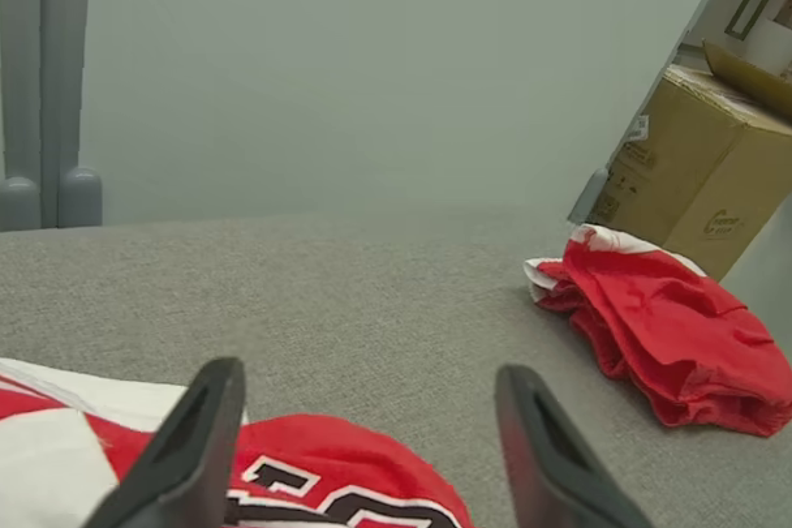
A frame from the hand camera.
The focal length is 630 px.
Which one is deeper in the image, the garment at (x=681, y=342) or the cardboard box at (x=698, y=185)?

The cardboard box.

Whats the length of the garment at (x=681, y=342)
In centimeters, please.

16.7 cm.

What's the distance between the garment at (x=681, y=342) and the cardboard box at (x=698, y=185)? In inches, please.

31.6 in.

